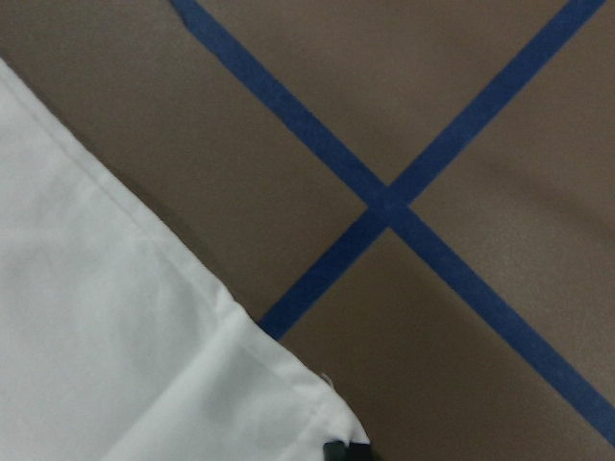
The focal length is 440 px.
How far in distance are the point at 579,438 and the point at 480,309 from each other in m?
0.057

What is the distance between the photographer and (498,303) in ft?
0.526

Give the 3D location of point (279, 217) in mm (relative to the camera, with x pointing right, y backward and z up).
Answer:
(-11, -164, 4)

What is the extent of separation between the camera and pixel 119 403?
158mm

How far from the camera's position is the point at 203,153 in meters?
0.166

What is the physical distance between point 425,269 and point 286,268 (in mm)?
50

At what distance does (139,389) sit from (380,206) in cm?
10.9

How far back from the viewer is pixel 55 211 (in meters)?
0.164

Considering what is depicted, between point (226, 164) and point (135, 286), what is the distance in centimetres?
5.5

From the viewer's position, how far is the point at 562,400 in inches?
6.22

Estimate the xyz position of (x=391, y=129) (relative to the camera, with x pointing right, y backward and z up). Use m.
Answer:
(0.031, -0.165, 0.037)

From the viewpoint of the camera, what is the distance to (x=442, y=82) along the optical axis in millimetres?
166

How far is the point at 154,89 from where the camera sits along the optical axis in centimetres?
16.7

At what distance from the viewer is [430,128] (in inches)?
6.48
